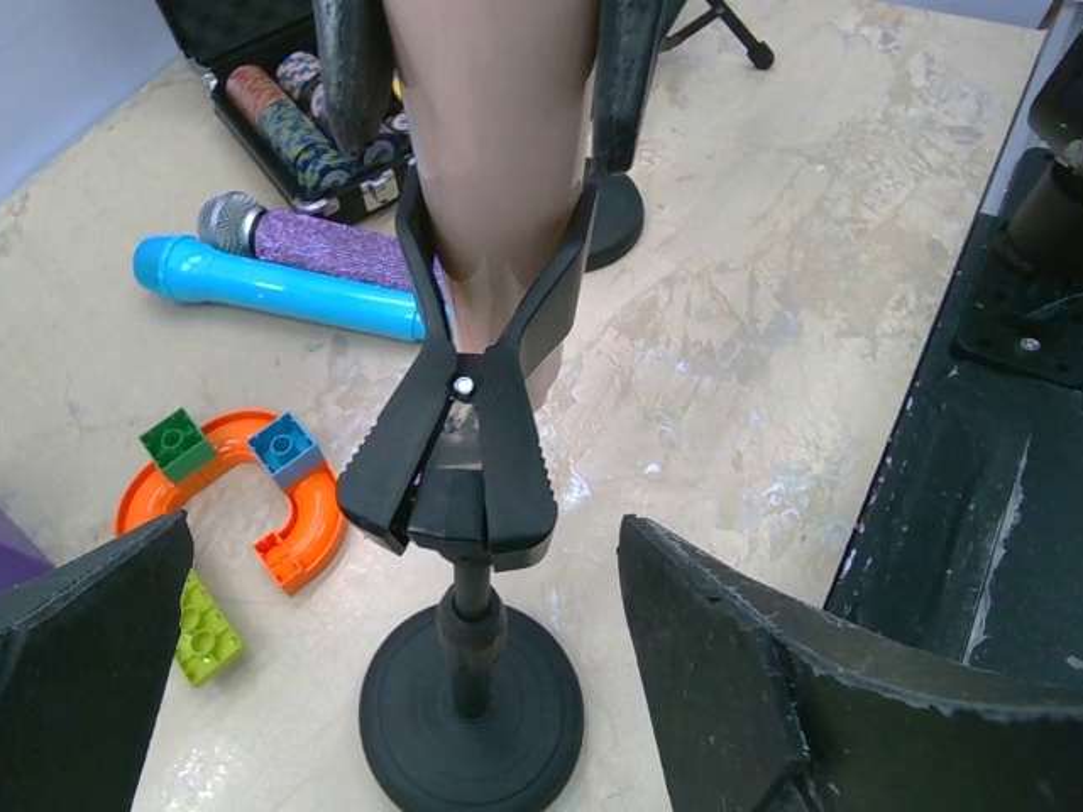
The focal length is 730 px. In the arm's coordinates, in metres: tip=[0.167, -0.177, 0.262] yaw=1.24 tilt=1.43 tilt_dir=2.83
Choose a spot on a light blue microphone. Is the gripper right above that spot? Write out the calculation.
Light blue microphone: at (190, 271)
Spot straight below the gripper: (403, 531)
Offset right in the picture ≈ -0.196 m
Offset up in the picture ≈ 0.302 m
Picture right, in the arm's axes = (cos(yaw), sin(yaw)) = (cos(1.24), sin(1.24)) = (0.325, 0.946)
Picture up, in the arm's axes = (-sin(yaw), cos(yaw)) = (-0.946, 0.325)
Move = offset right * picture right + offset up * picture up = -0.196 * (0.325, 0.946) + 0.302 * (-0.946, 0.325) = (-0.349, -0.087) m
Target = tip + move = (0.167, -0.177) + (-0.349, -0.087) = (-0.182, -0.264) m
Length of the move = sqrt((-0.349)^2 + (-0.087)^2) = 0.360 m
Lined up (within 0.02 m)? 0.360 >= 0.02, so no
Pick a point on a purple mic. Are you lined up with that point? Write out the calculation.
Purple mic: at (298, 241)
Spot straight below the gripper: (403, 531)
Offset right in the picture ≈ -0.119 m
Offset up in the picture ≈ 0.321 m
Picture right, in the arm's axes = (cos(yaw), sin(yaw)) = (cos(1.24), sin(1.24)) = (0.325, 0.946)
Picture up, in the arm's axes = (-sin(yaw), cos(yaw)) = (-0.946, 0.325)
Move = offset right * picture right + offset up * picture up = -0.119 * (0.325, 0.946) + 0.321 * (-0.946, 0.325) = (-0.342, -0.008) m
Target = tip + move = (0.167, -0.177) + (-0.342, -0.008) = (-0.175, -0.185) m
Length of the move = sqrt((-0.342)^2 + (-0.008)^2) = 0.342 m
Lined up (within 0.02 m)? 0.342 >= 0.02, so no
